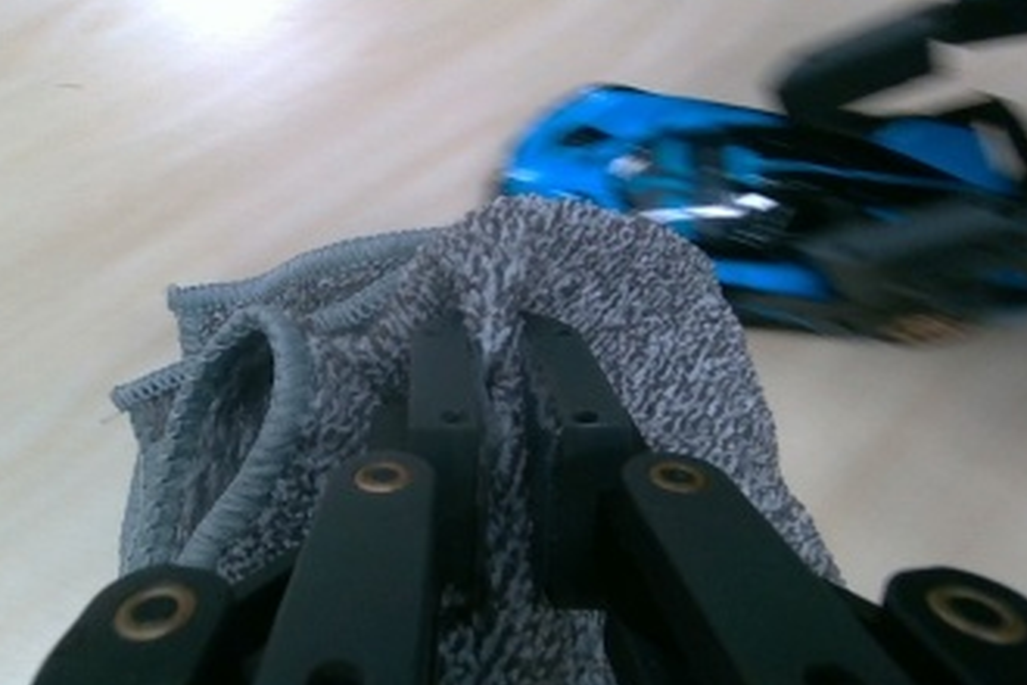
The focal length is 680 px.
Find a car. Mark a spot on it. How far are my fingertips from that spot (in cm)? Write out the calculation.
Where the fingertips would meet: at (488, 366), depth ≈ 11.2 cm
Car: at (869, 228), depth ≈ 16.1 cm
Ahead = object depth − fingertip depth = 16.1 − 11.2 = 4.9 cm
Right of the fingertips ≈ 9.7 cm
Down from the fingertips ≈ -3.0 cm
Total distance = √(ahead² + right² + down²) = √(4.9² + 9.7² + (-3.0)²) = 11.3 cm
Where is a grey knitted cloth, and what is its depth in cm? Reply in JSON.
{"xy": [571, 272], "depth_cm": 9.1}
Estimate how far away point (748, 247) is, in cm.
17.7
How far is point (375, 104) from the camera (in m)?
0.23
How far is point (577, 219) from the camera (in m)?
0.09
